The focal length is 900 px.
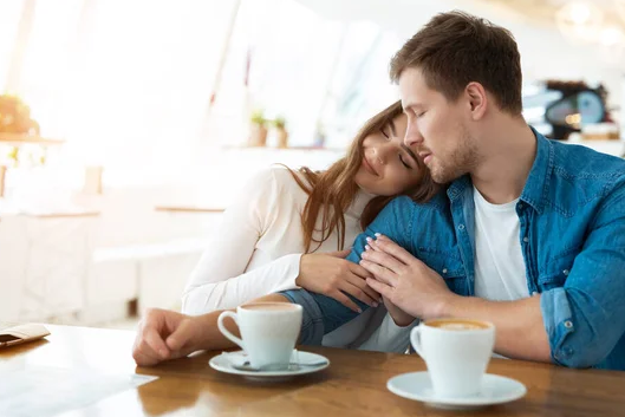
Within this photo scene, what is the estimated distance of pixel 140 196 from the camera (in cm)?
728

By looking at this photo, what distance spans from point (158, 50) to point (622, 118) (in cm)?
404

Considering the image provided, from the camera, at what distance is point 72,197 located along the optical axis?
655 cm

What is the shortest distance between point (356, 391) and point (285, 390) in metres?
0.10

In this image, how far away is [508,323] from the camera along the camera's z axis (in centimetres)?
150

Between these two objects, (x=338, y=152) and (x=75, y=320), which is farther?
(x=338, y=152)

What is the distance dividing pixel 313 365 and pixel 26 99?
224 inches

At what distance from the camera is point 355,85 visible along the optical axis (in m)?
11.0

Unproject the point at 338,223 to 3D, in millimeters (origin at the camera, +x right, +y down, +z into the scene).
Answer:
(61, 36, 2106)

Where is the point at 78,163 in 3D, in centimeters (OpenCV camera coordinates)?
(-184, -35, 711)

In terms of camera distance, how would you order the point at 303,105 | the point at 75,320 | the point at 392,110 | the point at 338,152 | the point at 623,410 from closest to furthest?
the point at 623,410 < the point at 392,110 < the point at 75,320 < the point at 338,152 < the point at 303,105

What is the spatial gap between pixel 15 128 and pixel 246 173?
271cm

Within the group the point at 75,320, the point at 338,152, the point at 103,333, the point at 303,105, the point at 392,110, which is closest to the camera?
the point at 103,333

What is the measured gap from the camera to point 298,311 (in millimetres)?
1274

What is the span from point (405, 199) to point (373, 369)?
0.66 m

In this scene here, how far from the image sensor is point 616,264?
62.0 inches

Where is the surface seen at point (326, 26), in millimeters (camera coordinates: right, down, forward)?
(160, -2050, 10190)

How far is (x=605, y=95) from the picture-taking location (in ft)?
25.4

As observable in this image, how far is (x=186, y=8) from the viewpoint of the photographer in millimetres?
7995

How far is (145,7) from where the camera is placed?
751 cm

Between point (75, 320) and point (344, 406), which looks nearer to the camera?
point (344, 406)

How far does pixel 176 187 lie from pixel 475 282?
6.10 meters

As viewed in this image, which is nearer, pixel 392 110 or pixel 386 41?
pixel 392 110
